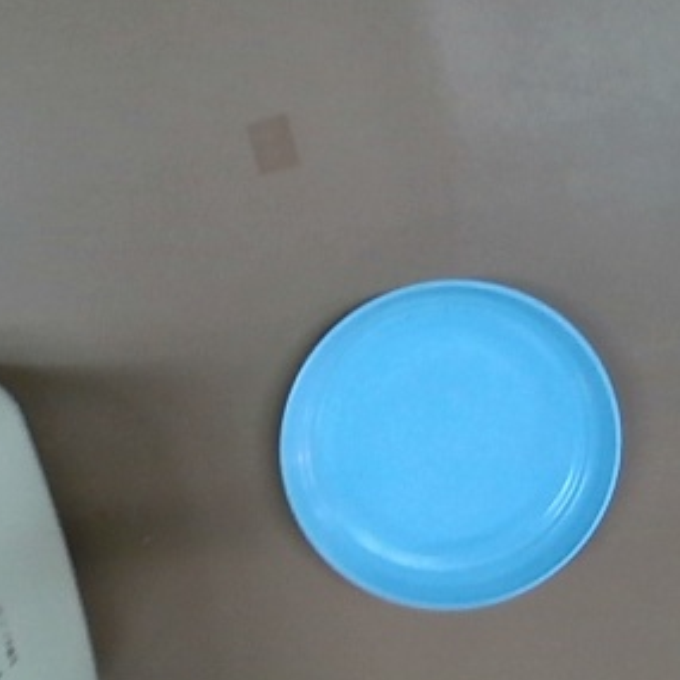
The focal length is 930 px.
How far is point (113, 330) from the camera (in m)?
0.545
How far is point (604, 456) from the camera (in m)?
0.546
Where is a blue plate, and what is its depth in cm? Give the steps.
Pixel: (452, 416)
Edges: (280, 444), (619, 444)
Size in pixels = 619 - 280 = 339 px
Actual size ~ 19.9 cm
Distance from the camera = focal length * actual size / size in pixels = 930 * 19.9 / 339 = 54.6 cm
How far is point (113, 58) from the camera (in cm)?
51.4
